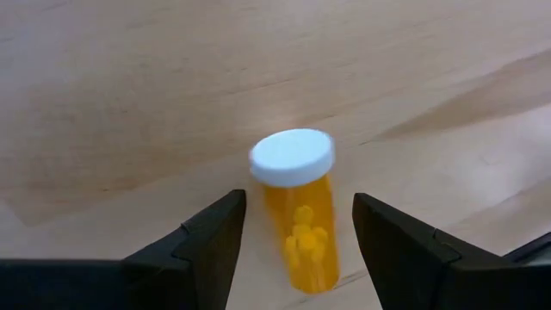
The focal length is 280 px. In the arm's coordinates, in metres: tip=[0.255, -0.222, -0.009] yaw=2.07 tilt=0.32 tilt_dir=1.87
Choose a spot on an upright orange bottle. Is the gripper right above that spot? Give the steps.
Upright orange bottle: pixel (300, 214)
Where the gripper would land: (303, 206)
Offset right in the image ≈ -0.003 m
Offset up in the image ≈ -0.002 m
Image right, in the arm's axes = (cos(yaw), sin(yaw)) = (cos(2.07), sin(2.07)) = (-0.479, 0.878)
Image up, in the arm's axes = (-sin(yaw), cos(yaw)) = (-0.878, -0.479)
Move = offset right × image right + offset up × image up = -0.003 × (-0.479, 0.878) + (-0.002) × (-0.878, -0.479) = (0.003, -0.002) m
Goal = tip + move = (0.255, -0.222) + (0.003, -0.002) = (0.258, -0.224) m
Distance to move = √(0.003² + (-0.002)²) = 0.004 m
Lined up (within 0.02 m)? 0.004 < 0.02, so yes
